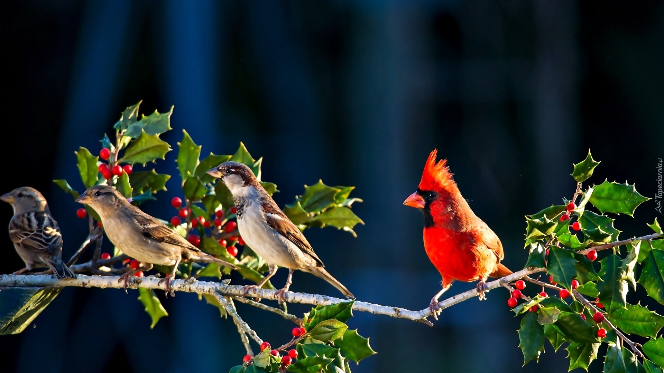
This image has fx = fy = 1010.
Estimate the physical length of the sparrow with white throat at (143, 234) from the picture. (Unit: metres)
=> 0.158 metres
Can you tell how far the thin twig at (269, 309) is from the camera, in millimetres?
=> 870 millimetres
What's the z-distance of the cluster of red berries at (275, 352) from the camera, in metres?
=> 0.779 metres
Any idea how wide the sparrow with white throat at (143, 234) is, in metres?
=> 0.064 metres
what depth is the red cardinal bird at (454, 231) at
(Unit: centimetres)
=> 83.5 centimetres
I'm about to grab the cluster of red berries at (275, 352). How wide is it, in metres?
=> 0.024 metres
